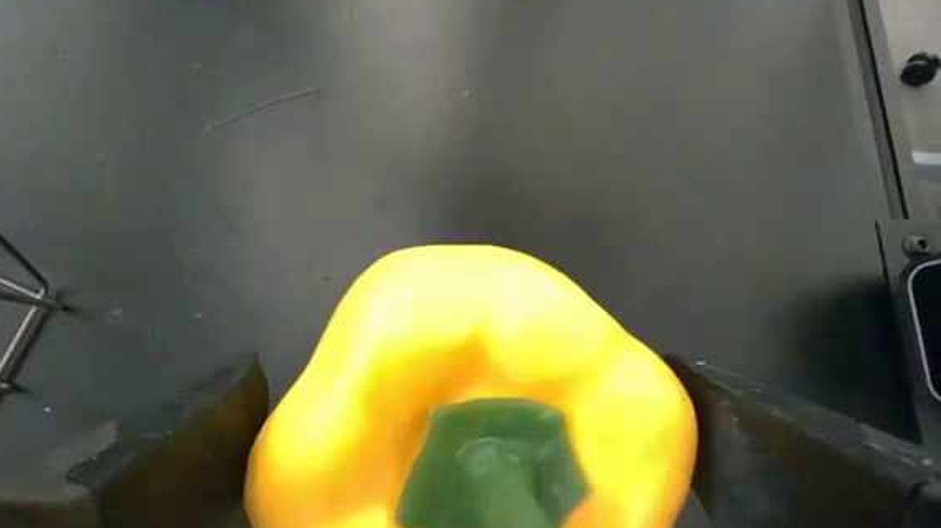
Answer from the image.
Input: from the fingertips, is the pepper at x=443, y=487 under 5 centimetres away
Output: yes
